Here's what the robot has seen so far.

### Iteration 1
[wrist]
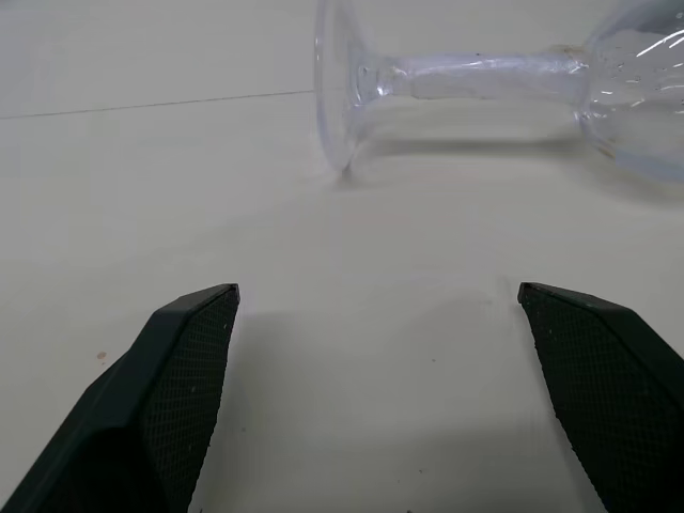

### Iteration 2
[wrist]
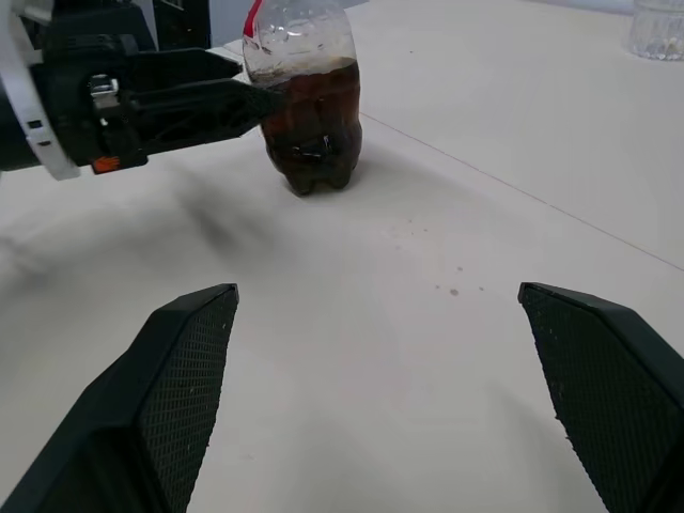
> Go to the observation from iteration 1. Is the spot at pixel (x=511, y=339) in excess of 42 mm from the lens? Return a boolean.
true
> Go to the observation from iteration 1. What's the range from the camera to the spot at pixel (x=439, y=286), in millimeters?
114
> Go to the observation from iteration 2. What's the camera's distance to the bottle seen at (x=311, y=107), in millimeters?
271
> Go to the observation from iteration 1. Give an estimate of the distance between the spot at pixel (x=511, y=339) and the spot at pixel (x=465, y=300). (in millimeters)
15
